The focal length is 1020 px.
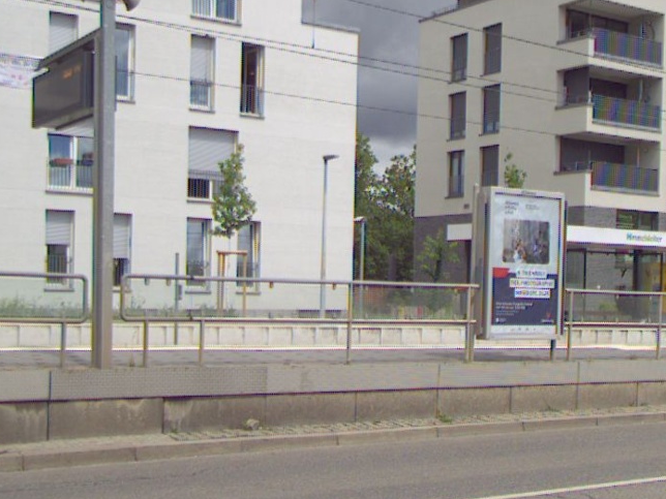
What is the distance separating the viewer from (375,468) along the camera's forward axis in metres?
8.92

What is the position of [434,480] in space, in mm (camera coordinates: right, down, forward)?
(840, 1850, 8419)

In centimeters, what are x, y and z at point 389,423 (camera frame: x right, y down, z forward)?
(62, 186, 1126)

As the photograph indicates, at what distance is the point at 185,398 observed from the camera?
412 inches

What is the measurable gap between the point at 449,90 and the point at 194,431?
45.1 m

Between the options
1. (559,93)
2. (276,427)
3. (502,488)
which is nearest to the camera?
(502,488)

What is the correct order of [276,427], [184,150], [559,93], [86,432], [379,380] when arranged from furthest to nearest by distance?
[559,93] → [184,150] → [379,380] → [276,427] → [86,432]

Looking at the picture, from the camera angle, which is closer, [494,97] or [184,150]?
[184,150]

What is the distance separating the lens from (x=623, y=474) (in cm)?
876

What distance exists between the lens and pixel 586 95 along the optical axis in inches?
1800

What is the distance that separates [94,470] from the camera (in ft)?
28.3

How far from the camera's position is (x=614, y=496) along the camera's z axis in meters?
7.82

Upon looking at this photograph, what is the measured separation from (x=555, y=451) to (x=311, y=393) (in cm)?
281

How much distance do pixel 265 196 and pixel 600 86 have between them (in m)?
20.6

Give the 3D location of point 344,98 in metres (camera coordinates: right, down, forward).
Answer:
(0.43, -5.40, 38.43)

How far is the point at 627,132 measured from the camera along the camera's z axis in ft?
162

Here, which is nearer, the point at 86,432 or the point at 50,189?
the point at 86,432

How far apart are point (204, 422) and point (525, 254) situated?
16.7 ft

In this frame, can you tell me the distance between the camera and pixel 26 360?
375 inches

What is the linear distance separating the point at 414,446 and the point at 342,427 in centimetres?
97

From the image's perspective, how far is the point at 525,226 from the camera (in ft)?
43.5

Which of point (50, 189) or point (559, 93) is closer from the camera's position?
point (50, 189)

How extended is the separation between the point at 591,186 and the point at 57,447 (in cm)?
3943
